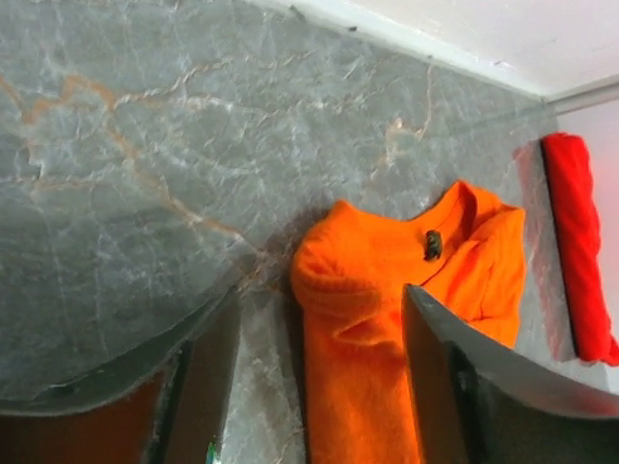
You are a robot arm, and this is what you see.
Which sits closer to the camera, the surface at 381,154 or the surface at 149,20, in this frame?
Options: the surface at 149,20 | the surface at 381,154
Answer: the surface at 149,20
If I'm looking through this camera, how far away is the surface at 450,46?
Options: 235mm | 344mm
Answer: 344mm
How far is the surface at 275,375 from where the picture was taken?
Options: 276mm | 167mm | 753mm | 456mm
Answer: 167mm
Given the surface at 485,9 and the surface at 217,77, return the one closer to the camera.
Options: the surface at 485,9 | the surface at 217,77
Answer: the surface at 217,77
